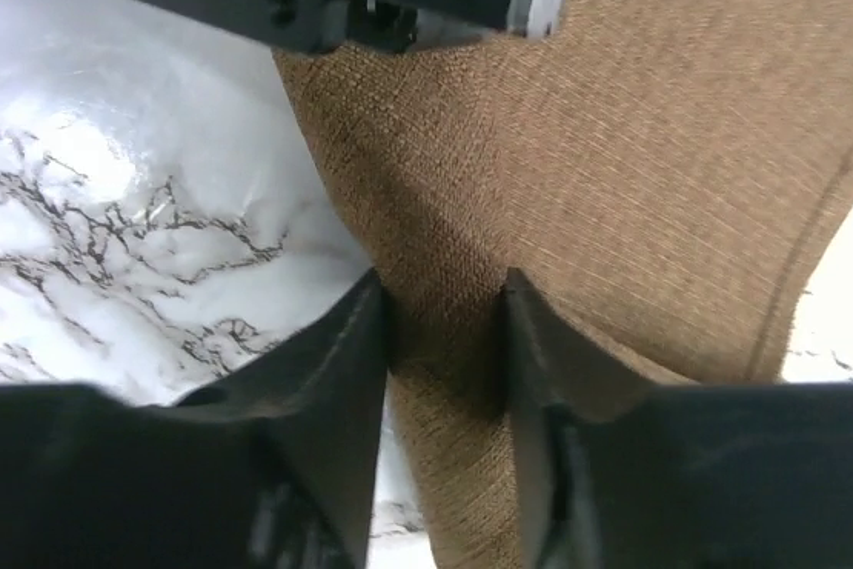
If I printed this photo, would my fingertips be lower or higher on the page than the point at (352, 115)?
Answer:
lower
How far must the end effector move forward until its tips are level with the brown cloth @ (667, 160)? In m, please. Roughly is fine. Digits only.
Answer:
0.04
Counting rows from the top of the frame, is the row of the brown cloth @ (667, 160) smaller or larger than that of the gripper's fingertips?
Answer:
smaller
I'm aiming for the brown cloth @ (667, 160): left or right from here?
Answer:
right
